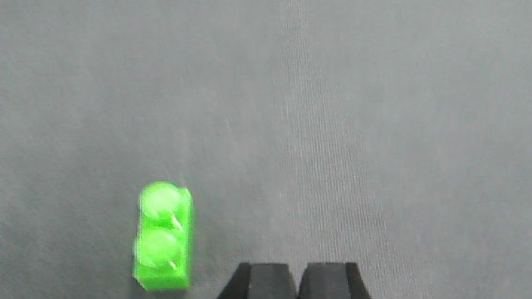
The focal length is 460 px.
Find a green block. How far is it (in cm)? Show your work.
Pixel: (163, 241)
Edge pixels: (161, 288), (165, 182)
Size in pixels = √((165 - 161)² + (288 - 182)²) = 106 px
True size ≈ 7.4 cm
Depth = focal length · true size / size in pixels = 460 · 7.4 / 106 = 32.1 cm
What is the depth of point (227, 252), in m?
0.347
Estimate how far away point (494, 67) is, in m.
0.452
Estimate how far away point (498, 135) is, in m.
0.416
